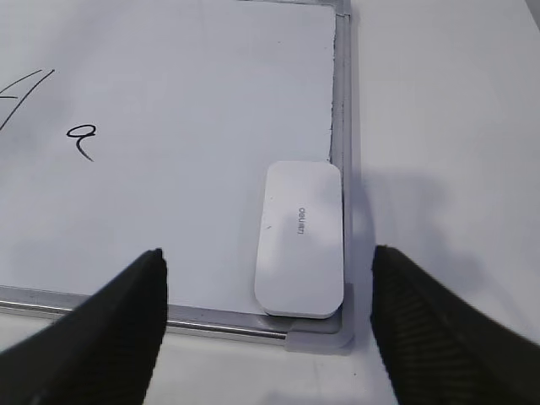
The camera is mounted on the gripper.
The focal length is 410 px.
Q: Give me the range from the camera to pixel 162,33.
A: Its depth is about 0.506 m.
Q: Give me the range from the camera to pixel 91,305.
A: Its depth is about 0.086 m.
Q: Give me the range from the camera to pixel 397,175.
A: Its depth is about 0.389 m.
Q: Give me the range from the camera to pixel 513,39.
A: Its depth is about 0.512 m.
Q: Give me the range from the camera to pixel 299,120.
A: Its depth is about 0.417 m.
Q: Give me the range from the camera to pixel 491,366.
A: Its depth is about 0.066 m.
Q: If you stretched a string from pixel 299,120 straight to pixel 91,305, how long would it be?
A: Best guess: 0.350 m.
